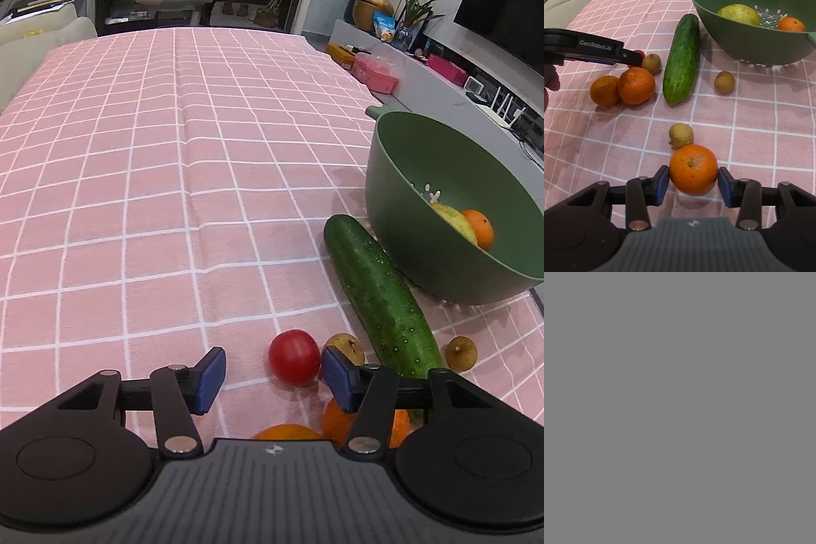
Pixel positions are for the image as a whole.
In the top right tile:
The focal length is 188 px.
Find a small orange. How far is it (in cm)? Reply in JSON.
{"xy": [791, 25], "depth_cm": 20.7}
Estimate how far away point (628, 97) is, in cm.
20.5
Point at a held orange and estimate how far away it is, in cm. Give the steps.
Location: (693, 170)
Edge pixels: (693, 144), (693, 194)
Span in the image = 194 − 144 = 50 px
Actual span ≈ 3.8 cm
Depth = focal length × actual span ÷ span in the image = 188 × 3.8 ÷ 50 = 14.3 cm
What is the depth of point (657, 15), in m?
0.313
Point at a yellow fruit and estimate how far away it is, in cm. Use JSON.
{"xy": [739, 14], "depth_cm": 19.2}
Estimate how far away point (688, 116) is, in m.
0.214
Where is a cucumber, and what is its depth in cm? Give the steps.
Location: (682, 57)
Edge pixels: (668, 56), (699, 63)
Span in the image = √((699 − 668)² + (63 − 56)²) = 32 px
Actual span ≈ 3.8 cm
Depth = focal length × actual span ÷ span in the image = 188 × 3.8 ÷ 32 = 22.3 cm
